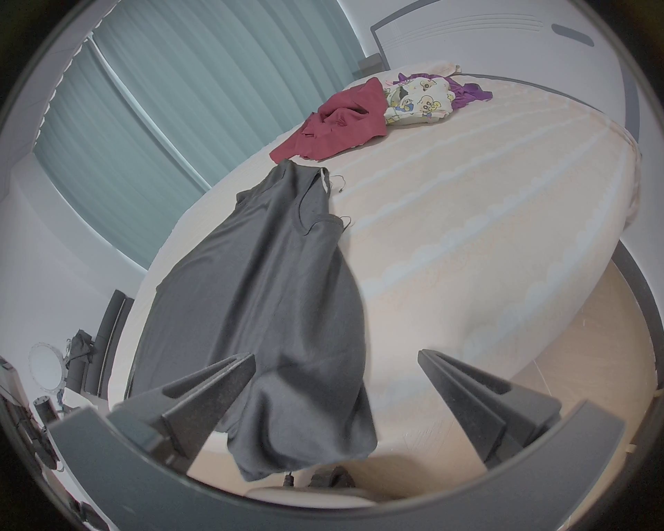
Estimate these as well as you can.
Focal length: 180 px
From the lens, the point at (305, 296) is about 14.8 centimetres away.
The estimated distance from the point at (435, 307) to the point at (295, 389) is 11.3 centimetres.
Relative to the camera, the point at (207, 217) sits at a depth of 58.8 centimetres.
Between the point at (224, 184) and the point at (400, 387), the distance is 116.1 centimetres.
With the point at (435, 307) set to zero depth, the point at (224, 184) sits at 76.8 centimetres.
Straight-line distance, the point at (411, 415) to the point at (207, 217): 77.6 centimetres.
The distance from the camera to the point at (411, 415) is 8.6 centimetres.
